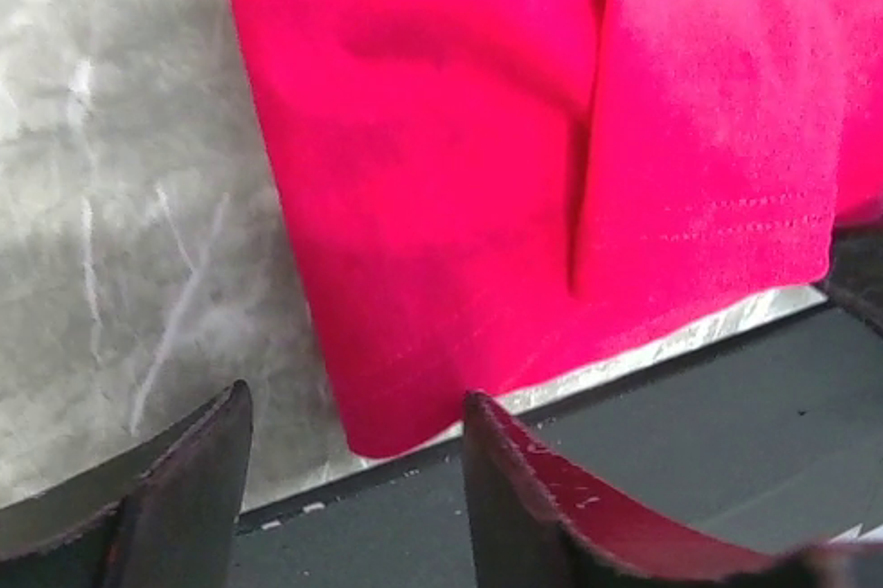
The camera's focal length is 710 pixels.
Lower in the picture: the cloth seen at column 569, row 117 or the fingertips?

the fingertips

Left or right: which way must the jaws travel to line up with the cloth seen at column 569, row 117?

right

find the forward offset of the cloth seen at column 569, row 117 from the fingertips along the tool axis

about 47 millimetres

